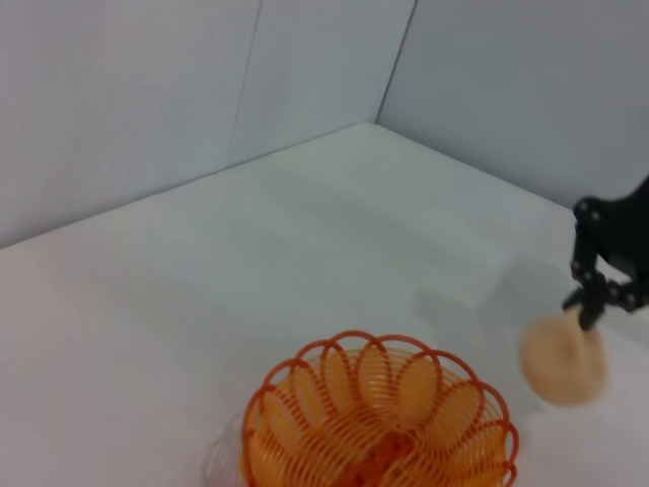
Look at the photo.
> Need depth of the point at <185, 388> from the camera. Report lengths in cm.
Close to 37.5 cm.
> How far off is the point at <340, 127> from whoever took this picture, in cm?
That's 84.3 cm.
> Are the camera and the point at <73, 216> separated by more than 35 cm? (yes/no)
yes
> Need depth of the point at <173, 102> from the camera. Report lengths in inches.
I'd say 20.5 in.
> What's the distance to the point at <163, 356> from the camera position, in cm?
Roughly 39.1 cm.
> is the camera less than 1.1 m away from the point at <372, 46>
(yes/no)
yes
